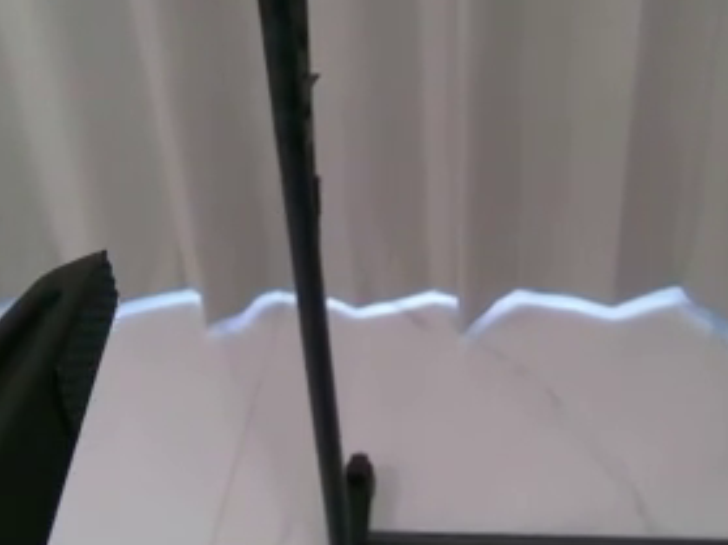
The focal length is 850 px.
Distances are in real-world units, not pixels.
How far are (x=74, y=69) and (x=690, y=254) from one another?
0.984 meters

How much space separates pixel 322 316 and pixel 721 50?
2.614ft

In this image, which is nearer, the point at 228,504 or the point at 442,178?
the point at 228,504

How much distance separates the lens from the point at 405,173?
1.303 m

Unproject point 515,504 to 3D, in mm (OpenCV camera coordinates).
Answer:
(190, 291, 1049)

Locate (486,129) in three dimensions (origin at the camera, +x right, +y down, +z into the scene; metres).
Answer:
(0.177, -0.206, 1.229)

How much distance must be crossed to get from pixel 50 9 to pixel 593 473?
98.6cm

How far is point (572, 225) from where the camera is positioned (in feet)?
4.349

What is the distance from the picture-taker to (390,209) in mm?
1335

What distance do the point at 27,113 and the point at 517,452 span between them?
2.963ft

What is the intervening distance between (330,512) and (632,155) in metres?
0.717

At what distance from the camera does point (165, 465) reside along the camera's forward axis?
1.132 m

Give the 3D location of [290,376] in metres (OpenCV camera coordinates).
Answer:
(-0.109, 0.158, 1.273)

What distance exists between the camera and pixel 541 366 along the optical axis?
1.277 metres

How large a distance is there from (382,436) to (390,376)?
0.130 metres

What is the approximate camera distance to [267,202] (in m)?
1.332

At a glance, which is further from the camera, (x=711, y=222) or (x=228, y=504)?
(x=711, y=222)

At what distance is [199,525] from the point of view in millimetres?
1041

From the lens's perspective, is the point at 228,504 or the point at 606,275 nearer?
the point at 228,504

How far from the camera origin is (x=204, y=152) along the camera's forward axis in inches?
50.64

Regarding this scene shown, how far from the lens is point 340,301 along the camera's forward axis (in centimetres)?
140.3
